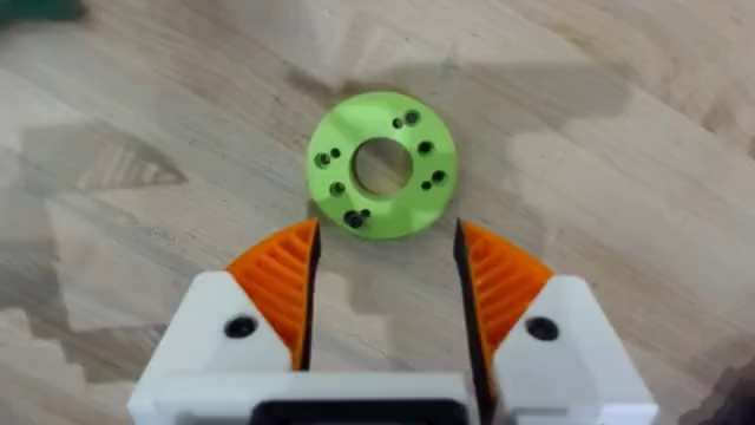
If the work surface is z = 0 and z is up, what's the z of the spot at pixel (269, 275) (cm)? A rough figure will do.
17 centimeters
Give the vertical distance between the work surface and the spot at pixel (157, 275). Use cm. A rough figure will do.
0 centimeters
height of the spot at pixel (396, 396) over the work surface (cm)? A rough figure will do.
21 centimeters
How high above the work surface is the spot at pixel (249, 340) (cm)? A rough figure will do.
20 centimeters
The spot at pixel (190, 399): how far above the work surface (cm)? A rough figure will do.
21 centimeters
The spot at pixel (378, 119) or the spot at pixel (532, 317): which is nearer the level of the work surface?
The spot at pixel (378, 119)
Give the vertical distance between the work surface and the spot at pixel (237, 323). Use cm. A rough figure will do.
19 centimeters
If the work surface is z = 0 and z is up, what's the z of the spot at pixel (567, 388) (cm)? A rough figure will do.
21 centimeters
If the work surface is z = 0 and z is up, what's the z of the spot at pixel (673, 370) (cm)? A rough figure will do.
0 centimeters
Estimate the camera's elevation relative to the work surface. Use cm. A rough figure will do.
28 centimeters
